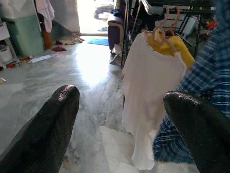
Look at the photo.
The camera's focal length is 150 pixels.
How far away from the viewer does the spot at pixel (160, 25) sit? Estimated at 566 millimeters.
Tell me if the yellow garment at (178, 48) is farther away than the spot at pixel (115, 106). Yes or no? No
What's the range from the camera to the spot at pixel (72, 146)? About 942 millimeters from the camera.
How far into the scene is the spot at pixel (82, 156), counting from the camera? It's 898 millimeters away.
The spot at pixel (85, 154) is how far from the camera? Its depth is about 907 millimeters.
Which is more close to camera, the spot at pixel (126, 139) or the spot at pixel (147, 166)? I'd say the spot at pixel (147, 166).
